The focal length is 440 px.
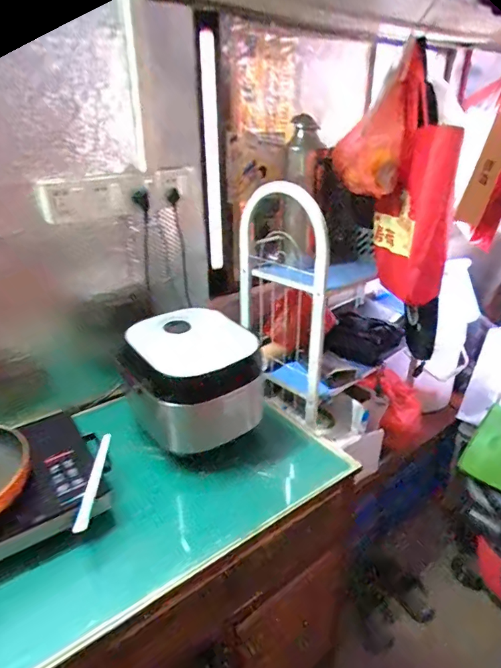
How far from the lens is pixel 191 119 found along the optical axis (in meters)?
1.22

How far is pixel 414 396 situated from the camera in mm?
1790

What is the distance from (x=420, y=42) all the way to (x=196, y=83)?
56.3cm

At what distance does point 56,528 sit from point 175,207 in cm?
76.1

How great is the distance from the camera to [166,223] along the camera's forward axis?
3.711ft

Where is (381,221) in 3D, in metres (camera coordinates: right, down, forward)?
(0.362, -0.310, 1.199)

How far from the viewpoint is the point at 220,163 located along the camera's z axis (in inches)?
51.45

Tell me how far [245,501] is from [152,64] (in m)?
1.04

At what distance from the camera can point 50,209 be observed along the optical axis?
38.04 inches

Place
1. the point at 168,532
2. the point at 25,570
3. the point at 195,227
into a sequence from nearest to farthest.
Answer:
the point at 25,570, the point at 168,532, the point at 195,227

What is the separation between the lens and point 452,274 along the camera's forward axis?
1.65 meters

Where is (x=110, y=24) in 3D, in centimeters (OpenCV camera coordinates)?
(-31.9, -70.7, 99.5)

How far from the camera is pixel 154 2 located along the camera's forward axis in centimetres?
95.1

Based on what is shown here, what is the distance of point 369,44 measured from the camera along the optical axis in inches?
57.34

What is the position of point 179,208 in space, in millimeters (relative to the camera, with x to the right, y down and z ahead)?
(-185, -327, 1138)

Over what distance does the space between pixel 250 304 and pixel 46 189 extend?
634mm

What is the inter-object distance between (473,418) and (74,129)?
5.603ft

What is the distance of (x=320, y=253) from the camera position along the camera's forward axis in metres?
1.03

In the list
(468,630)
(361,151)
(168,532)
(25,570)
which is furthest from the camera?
(468,630)

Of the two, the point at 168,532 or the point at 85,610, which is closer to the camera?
the point at 85,610

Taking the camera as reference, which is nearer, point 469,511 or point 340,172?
point 340,172

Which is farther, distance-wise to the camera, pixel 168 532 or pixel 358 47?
pixel 358 47

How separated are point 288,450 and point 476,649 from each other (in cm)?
102.3
